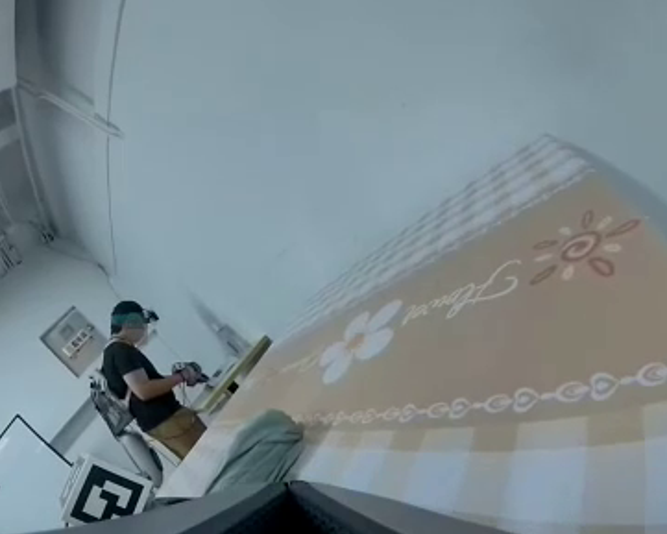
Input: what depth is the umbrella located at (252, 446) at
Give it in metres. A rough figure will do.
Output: About 0.25 m.
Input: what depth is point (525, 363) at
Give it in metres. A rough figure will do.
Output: About 0.18 m.
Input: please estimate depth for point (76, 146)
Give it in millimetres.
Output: About 1281 mm.
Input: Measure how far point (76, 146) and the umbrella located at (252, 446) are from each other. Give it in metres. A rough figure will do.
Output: About 2.00 m.
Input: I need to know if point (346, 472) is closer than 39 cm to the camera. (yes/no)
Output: Yes.
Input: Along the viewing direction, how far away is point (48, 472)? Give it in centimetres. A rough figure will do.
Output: About 93 cm.
